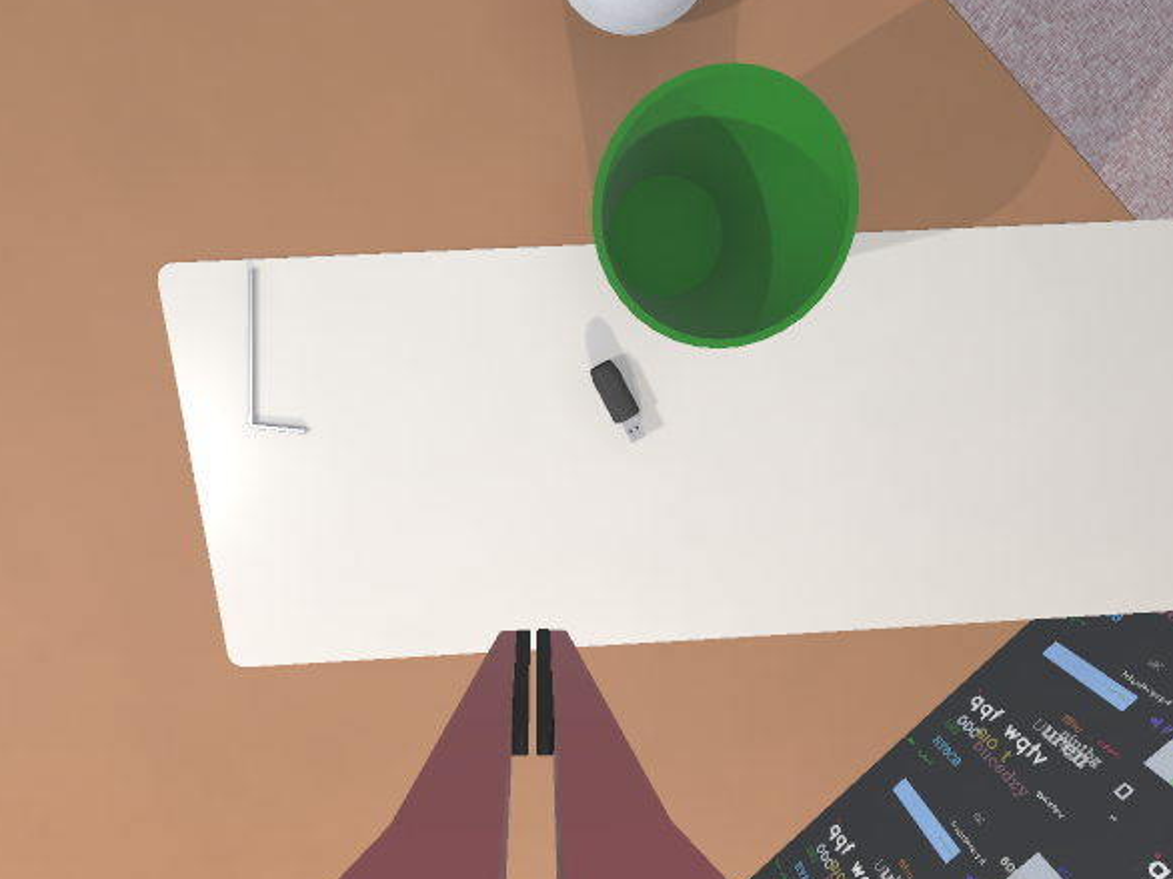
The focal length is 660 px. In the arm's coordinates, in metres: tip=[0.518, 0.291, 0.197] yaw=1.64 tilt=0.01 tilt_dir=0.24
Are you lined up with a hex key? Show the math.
Hex key: pixel (251, 369)
Going straight down, the gripper lands at: (534, 398)
Error right in the image ≈ -0.134 m
Error up in the image ≈ 0.012 m
Image right, in the arm's axes = (cos(yaw), sin(yaw)) = (cos(1.64), sin(1.64)) = (-0.069, 0.998)
Image up, in the arm's axes = (-sin(yaw), cos(yaw)) = (-0.998, -0.069)
Move = error right * image right + error up * image up = -0.134 * (-0.069, 0.998) + 0.012 * (-0.998, -0.069) = (-0.003, -0.135) m
New position = tip + move = (0.518, 0.291) + (-0.003, -0.135) = (0.515, 0.156) m
Distance to move = sqrt((-0.003)^2 + (-0.135)^2) = 0.135 m
Lined up (within 0.02 m)? 0.135 >= 0.02, so no
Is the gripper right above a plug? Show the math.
Plug: pixel (617, 399)
Going straight down, the gripper lands at: (534, 398)
Error right in the image ≈ 0.039 m
Error up in the image ≈ 0.002 m
Image right, in the arm's axes = (cos(yaw), sin(yaw)) = (cos(1.64), sin(1.64)) = (-0.069, 0.998)
Image up, in the arm's axes = (-sin(yaw), cos(yaw)) = (-0.998, -0.069)
Move = error right * image right + error up * image up = 0.039 * (-0.069, 0.998) + 0.002 * (-0.998, -0.069) = (-0.005, 0.039) m
New position = tip + move = (0.518, 0.291) + (-0.005, 0.039) = (0.513, 0.330) m
Distance to move = sqrt((-0.005)^2 + 0.039^2) = 0.039 m
Lined up (within 0.02 m)? 0.039 >= 0.02, so no
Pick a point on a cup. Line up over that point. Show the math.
Cup: pixel (725, 205)
Going straight down, the gripper lands at: (534, 398)
Error right in the image ≈ 0.084 m
Error up in the image ≈ 0.089 m
Image right, in the arm's axes = (cos(yaw), sin(yaw)) = (cos(1.64), sin(1.64)) = (-0.069, 0.998)
Image up, in the arm's axes = (-sin(yaw), cos(yaw)) = (-0.998, -0.069)
Move = error right * image right + error up * image up = 0.084 * (-0.069, 0.998) + 0.089 * (-0.998, -0.069) = (-0.095, 0.078) m
New position = tip + move = (0.518, 0.291) + (-0.095, 0.078) = (0.423, 0.369) m
Distance to move = sqrt((-0.095)^2 + 0.078^2) = 0.123 m
Lined up before the move (within 0.02 m)? 0.123 >= 0.02, so no
